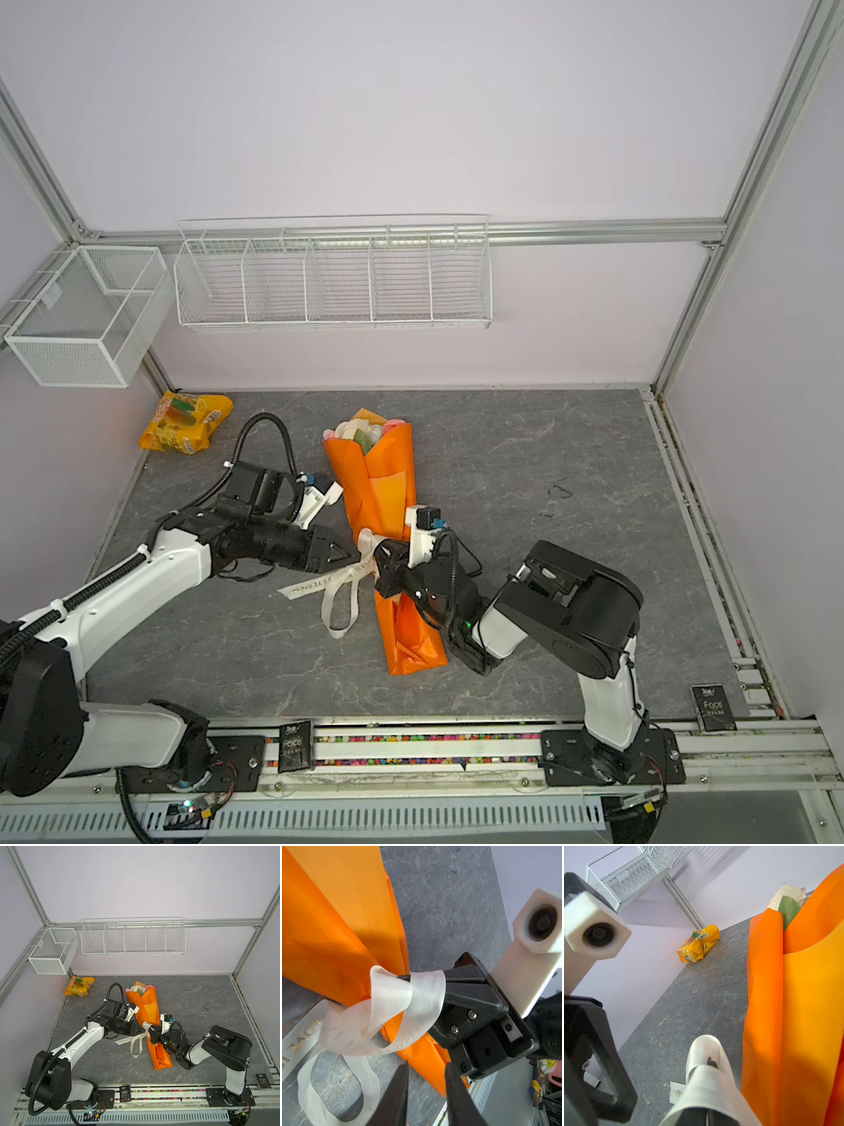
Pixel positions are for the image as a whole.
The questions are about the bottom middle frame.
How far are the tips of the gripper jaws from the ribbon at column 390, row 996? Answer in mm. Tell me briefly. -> Around 47mm, I'd say.
